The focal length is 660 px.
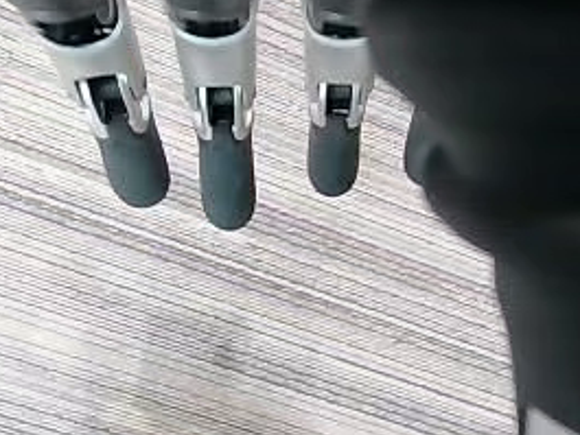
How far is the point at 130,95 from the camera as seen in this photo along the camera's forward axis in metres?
0.147

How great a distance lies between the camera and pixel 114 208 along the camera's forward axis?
0.571 meters

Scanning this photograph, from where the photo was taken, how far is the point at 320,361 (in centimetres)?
57.6

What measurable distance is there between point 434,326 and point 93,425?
314mm

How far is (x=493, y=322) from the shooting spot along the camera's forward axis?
0.616m

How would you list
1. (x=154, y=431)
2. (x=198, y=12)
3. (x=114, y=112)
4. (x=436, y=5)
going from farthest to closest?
(x=154, y=431) > (x=114, y=112) > (x=198, y=12) > (x=436, y=5)

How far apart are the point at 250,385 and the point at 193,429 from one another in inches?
2.39

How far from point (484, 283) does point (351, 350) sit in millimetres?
146

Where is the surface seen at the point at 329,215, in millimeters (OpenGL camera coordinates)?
(36, 1, -608)

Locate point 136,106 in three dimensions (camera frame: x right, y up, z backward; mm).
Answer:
(-34, 24, -151)

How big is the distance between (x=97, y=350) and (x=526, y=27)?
53.7 centimetres

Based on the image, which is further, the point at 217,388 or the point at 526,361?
the point at 217,388

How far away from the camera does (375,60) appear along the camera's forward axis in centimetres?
6.4

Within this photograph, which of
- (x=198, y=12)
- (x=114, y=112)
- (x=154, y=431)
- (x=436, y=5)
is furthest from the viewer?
(x=154, y=431)

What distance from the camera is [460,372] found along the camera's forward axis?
1.965ft

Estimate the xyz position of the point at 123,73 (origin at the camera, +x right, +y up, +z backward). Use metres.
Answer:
(-0.034, 0.029, -0.141)

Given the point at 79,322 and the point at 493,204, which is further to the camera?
the point at 79,322

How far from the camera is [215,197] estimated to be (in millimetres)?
186

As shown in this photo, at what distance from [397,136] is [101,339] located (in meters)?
0.327

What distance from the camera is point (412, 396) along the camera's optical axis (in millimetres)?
586

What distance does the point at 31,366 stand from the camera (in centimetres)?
52.9

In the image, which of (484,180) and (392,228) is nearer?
(484,180)

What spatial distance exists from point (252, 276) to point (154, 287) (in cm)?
8.6
